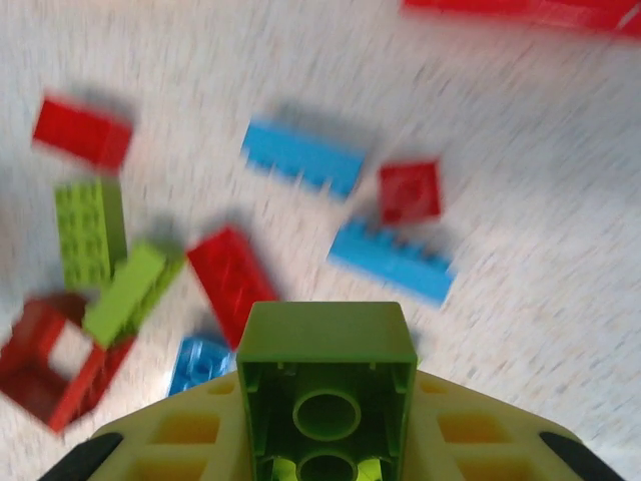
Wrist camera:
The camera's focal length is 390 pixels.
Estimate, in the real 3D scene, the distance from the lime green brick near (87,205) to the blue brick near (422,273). 0.198 m
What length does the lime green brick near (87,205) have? 0.063 m
